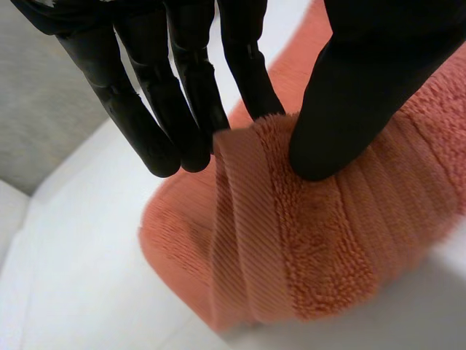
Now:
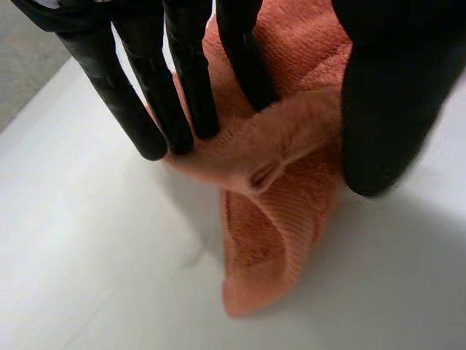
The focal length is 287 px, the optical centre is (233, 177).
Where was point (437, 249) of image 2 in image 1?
out of view
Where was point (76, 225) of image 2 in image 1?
[135, 258]
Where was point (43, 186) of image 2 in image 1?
[106, 211]
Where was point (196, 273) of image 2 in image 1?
[259, 336]
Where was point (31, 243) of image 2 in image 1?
[91, 268]
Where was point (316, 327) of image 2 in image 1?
out of view
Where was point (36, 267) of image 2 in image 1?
[94, 294]
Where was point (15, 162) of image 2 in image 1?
[83, 183]
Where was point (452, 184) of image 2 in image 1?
out of view
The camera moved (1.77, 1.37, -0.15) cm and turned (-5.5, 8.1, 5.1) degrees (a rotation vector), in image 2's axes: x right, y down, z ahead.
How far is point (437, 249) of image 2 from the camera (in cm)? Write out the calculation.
Same point in image 1: out of view, so can't triangulate
Depth by eye ≈ 10.1 cm
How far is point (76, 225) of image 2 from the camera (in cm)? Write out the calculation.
Same point in image 1: (135, 258)
Lens distortion: small
Corrected for the turn = (135, 258) rotated by (5.5, -8.1, -5.1) degrees = (97, 243)
Parallax in x = 97 - 76 = 21 px
Pixels from centre = 97 - 233 = -136 px
Depth = (focal length · move right - pixels from centre · move ahead) / parallax = (287 · 1.77 - (-136) · (-0.15)) / 21 = (507.99 - 20.4) / 21 = 487.59 / 21 = 23.2 cm
